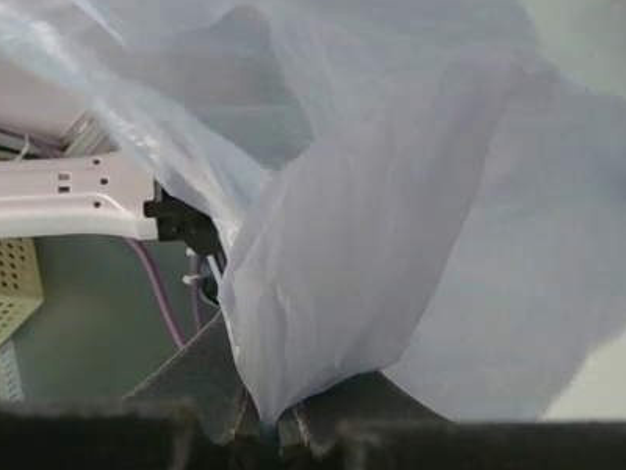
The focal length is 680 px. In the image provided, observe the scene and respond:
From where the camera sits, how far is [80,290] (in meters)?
0.784

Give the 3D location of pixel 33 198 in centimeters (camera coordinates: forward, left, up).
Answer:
(47.3, 20.1, 2.6)

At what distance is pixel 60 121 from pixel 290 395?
2.749 feet

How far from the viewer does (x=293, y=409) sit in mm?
76

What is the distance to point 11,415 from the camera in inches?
1.26

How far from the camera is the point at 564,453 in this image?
33mm

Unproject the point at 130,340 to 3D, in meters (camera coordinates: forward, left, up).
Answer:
(0.719, 0.195, -0.112)

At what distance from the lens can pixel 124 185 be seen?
19.52 inches

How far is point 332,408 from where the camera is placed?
0.248 ft

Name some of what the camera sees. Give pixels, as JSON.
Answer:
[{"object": "bag", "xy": [392, 229]}]

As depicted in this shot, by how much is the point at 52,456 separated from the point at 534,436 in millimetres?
23

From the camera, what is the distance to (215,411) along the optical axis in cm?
7.1

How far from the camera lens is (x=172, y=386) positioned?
81 millimetres
